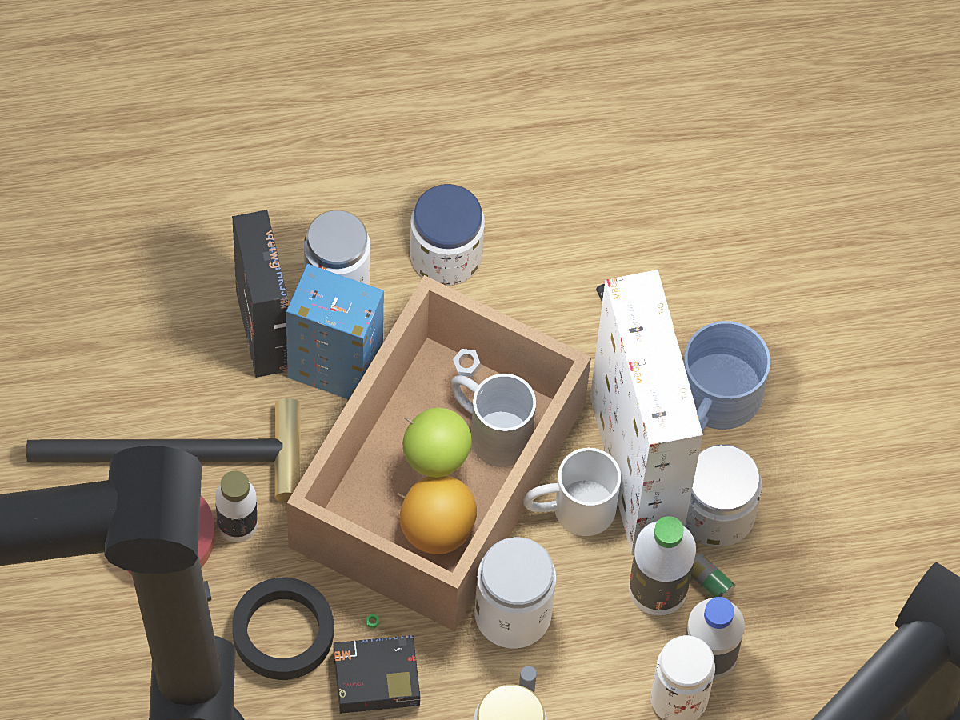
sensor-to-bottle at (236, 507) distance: 4.20 metres
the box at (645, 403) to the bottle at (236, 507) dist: 0.46 metres
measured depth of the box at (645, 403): 4.05 metres
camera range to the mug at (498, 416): 4.34 metres
